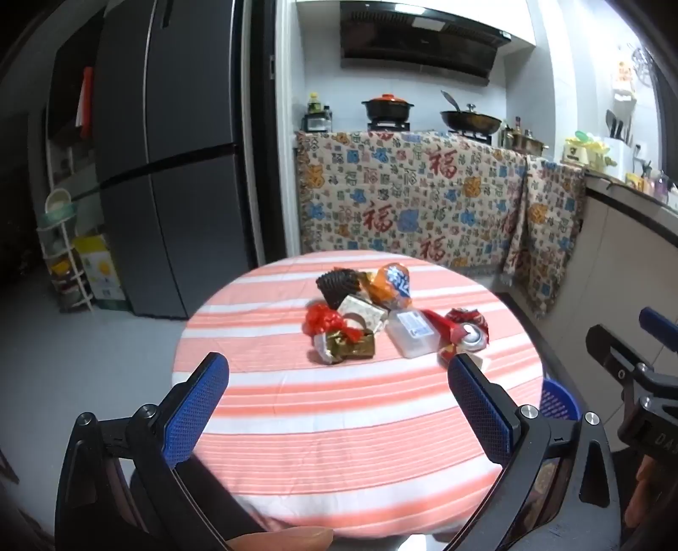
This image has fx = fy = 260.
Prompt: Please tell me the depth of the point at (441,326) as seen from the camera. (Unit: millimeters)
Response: Looks like 392 mm.

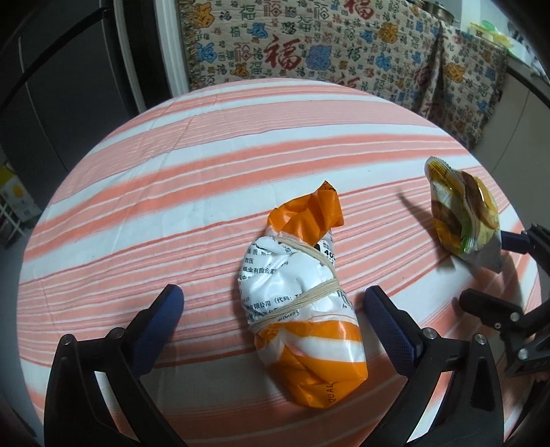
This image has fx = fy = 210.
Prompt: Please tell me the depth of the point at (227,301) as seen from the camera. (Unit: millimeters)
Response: Looks like 109 mm.

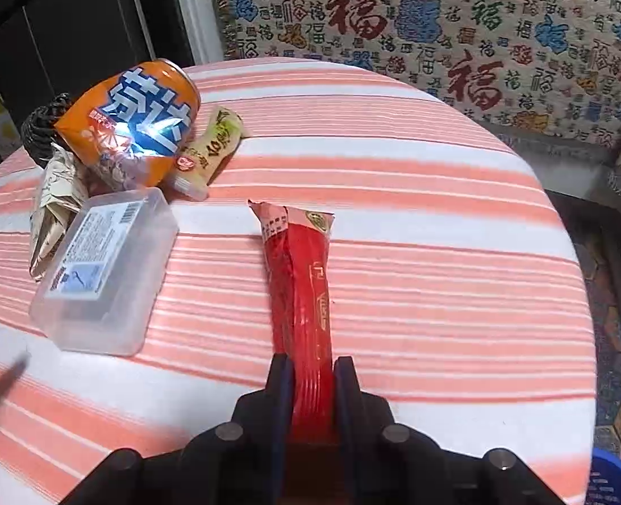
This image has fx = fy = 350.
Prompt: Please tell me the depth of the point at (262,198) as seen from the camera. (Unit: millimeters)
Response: Looks like 204 mm.

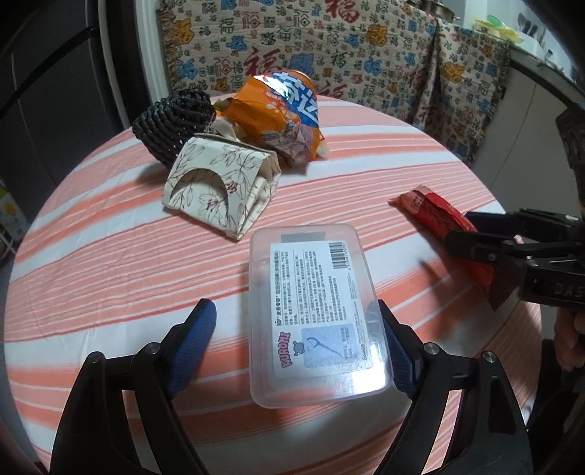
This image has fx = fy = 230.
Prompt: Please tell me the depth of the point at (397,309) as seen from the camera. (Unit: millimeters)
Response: Looks like 129 mm.

